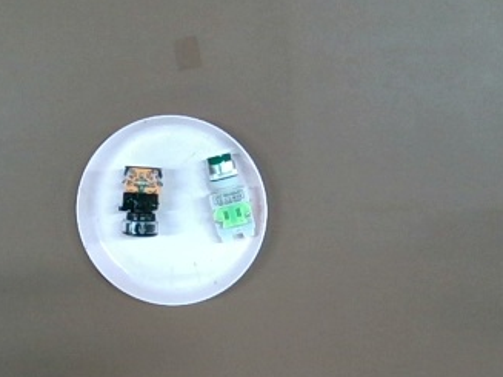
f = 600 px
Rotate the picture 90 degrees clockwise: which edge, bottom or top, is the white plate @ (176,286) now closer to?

Top

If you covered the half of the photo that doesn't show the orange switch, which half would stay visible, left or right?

Left

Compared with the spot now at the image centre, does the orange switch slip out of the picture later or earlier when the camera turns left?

Later

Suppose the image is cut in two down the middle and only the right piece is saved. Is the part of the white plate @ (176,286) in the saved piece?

No

